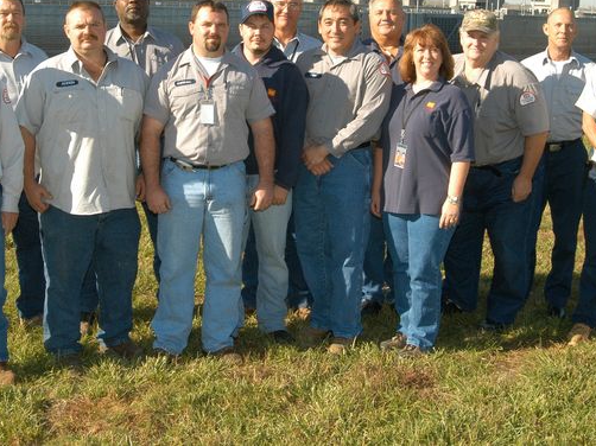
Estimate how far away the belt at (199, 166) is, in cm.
467.6
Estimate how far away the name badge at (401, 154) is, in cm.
470.1
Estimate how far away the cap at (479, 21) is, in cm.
502.0
